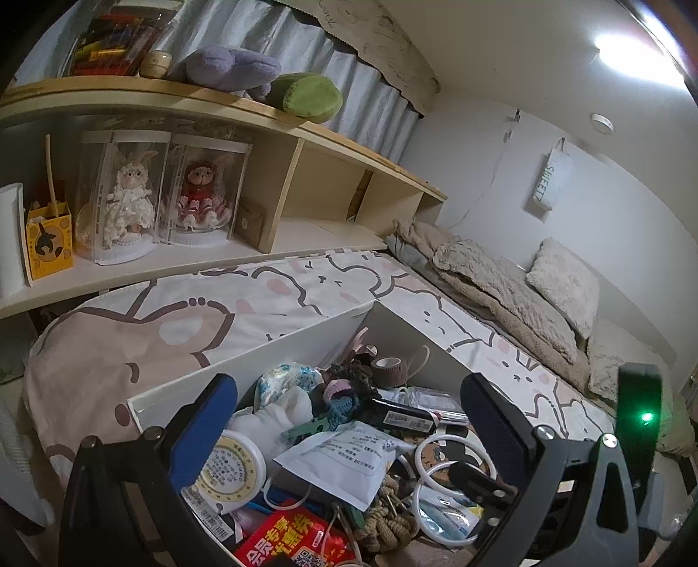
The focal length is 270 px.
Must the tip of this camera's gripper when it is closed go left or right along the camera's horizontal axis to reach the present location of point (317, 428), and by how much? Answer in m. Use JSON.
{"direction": "left", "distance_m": 0.022}

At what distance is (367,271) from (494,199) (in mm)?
861

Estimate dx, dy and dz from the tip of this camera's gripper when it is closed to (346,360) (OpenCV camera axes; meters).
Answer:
(0.001, 0.034, 0.168)

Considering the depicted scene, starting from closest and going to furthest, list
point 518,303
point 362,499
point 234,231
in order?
point 362,499 < point 234,231 < point 518,303

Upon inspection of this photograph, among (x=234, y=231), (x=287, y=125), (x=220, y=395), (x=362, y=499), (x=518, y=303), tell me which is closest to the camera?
(x=220, y=395)

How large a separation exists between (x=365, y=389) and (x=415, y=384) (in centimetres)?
12.0

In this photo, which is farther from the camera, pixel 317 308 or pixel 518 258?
pixel 518 258

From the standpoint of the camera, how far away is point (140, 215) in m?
0.34

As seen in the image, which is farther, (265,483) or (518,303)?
(518,303)

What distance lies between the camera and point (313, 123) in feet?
1.37

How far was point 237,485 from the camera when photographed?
123mm

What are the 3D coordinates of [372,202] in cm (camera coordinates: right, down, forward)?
(11.4, -42.0, 110.5)

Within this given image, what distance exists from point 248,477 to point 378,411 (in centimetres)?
12.4

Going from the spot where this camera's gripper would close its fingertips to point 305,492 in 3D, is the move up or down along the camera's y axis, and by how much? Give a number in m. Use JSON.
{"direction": "down", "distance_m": 0.090}

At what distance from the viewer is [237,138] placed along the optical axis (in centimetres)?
40.2

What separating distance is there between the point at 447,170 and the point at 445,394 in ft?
4.16

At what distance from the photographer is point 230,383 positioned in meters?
0.10

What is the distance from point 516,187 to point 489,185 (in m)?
0.14

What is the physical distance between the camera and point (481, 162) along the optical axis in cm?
109.2

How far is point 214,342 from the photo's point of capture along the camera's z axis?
0.30m

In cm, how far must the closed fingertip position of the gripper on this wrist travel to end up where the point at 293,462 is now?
7.7

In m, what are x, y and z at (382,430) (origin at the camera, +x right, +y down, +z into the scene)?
(0.032, 0.116, 0.216)

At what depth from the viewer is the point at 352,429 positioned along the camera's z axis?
7.47 inches

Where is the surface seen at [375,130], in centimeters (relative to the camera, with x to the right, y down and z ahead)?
(12.9, -74.3, 100.5)

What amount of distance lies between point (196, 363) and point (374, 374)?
0.669 feet

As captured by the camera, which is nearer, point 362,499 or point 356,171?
point 362,499

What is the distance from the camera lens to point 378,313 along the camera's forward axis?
13.78 inches
